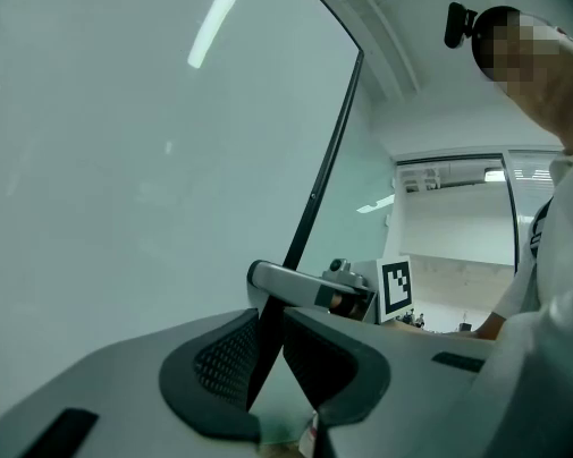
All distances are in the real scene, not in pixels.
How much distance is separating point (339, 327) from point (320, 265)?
0.812 metres

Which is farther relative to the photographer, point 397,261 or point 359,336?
point 397,261

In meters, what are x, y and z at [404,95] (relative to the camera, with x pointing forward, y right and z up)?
(1.390, 1.312, 1.421)

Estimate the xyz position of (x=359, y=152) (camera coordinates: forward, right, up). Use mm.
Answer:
(1037, 481, 497)

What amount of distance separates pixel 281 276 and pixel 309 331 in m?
0.078

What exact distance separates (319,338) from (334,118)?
24.9 centimetres

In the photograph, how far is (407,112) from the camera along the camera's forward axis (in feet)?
4.294

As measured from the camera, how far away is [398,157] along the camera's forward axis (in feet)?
4.071

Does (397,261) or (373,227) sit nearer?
(397,261)

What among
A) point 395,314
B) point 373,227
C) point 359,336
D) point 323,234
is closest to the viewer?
point 359,336

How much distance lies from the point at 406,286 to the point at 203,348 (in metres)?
0.216

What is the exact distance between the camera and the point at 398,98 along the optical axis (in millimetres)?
1418

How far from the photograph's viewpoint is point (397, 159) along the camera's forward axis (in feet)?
4.115

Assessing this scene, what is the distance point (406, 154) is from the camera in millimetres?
1197

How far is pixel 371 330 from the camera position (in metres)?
0.071

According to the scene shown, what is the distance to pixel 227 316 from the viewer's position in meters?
0.086

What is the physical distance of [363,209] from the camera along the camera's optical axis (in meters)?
1.004

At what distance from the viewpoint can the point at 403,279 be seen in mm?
180

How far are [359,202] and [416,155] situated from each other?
77.3cm

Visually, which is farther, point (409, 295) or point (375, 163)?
point (375, 163)

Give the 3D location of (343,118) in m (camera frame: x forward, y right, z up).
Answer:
(0.222, 0.086, 0.161)

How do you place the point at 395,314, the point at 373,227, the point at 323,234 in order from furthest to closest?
the point at 373,227 > the point at 323,234 > the point at 395,314

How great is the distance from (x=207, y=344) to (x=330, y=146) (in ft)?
0.750
